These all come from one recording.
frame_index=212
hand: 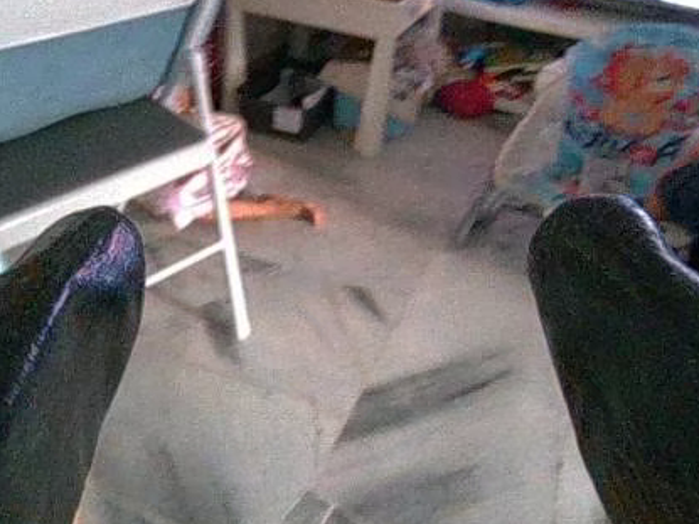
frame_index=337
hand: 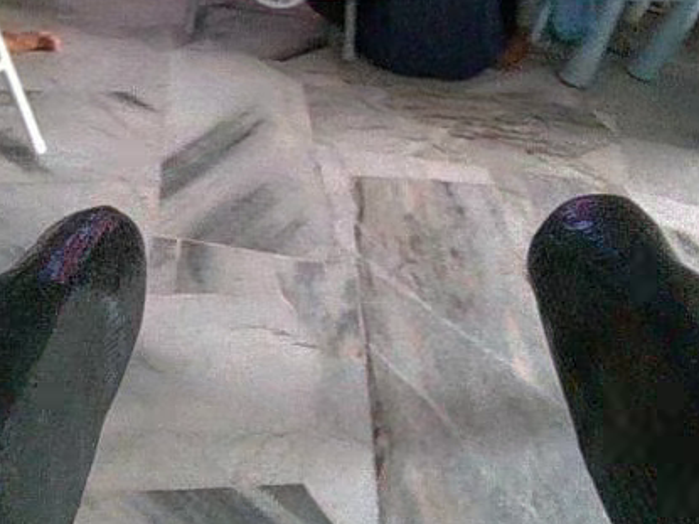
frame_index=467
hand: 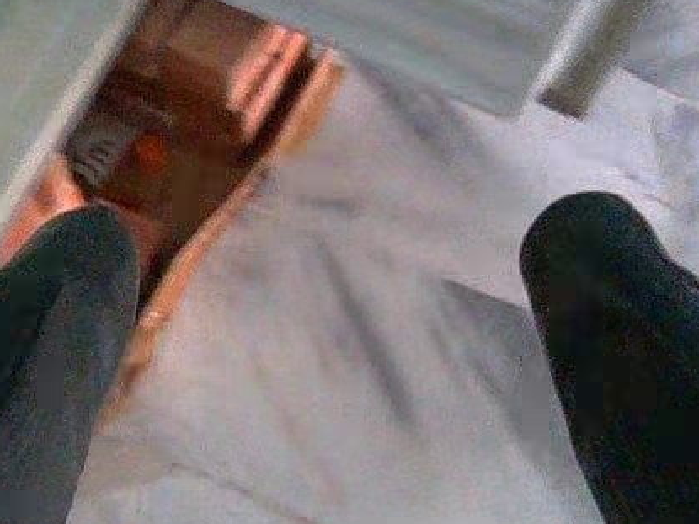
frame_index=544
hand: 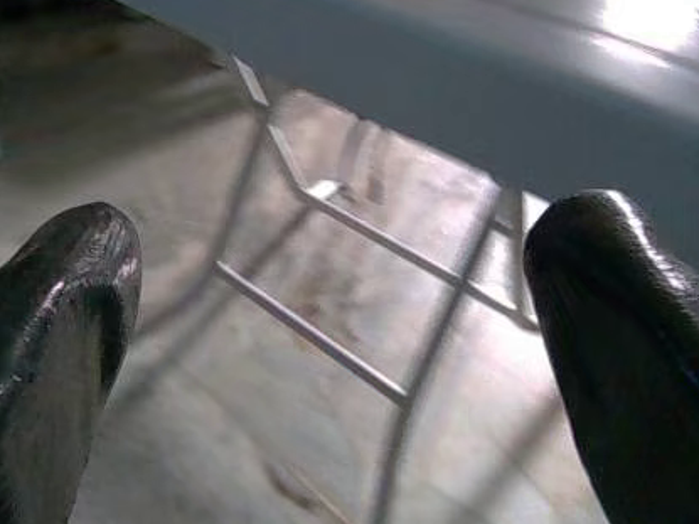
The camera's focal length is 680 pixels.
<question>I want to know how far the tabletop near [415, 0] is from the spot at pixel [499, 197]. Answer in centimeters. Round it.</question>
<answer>~53 cm</answer>
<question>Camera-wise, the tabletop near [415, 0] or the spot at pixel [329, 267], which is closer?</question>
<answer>The tabletop near [415, 0] is nearer.</answer>
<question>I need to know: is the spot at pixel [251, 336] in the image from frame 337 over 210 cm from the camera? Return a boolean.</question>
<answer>False</answer>
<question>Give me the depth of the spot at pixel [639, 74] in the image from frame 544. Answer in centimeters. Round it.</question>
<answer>About 20 cm from the camera.</answer>
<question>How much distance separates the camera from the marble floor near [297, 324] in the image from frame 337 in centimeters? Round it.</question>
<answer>Approximately 108 cm.</answer>
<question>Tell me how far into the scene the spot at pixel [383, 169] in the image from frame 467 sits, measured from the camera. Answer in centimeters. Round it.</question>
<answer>Depth: 90 cm.</answer>
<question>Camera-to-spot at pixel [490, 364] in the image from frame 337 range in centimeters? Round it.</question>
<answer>Roughly 110 cm.</answer>
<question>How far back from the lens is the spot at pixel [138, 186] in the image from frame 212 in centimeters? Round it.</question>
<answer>Maybe 89 cm.</answer>
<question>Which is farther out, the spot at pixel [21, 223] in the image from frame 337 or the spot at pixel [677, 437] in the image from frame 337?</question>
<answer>It would be the spot at pixel [21, 223] in the image from frame 337.</answer>
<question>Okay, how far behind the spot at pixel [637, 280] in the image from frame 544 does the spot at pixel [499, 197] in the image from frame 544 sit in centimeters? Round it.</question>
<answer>My estimate is 65 cm.</answer>
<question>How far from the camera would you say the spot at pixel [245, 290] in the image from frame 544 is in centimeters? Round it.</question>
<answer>Close to 93 cm.</answer>
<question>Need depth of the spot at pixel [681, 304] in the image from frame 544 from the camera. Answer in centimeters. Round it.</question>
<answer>Its depth is about 8 cm.</answer>
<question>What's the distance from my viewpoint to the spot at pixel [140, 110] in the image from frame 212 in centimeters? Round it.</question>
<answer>About 98 cm.</answer>
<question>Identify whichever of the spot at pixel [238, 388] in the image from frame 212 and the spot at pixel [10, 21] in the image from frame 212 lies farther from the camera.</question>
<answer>The spot at pixel [238, 388] in the image from frame 212 is further away.</answer>
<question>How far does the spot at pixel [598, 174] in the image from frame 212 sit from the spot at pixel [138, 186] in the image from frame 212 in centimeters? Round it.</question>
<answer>99 cm or so.</answer>
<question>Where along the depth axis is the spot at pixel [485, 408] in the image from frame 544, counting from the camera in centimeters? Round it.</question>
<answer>The camera is 101 cm from the spot at pixel [485, 408] in the image from frame 544.</answer>
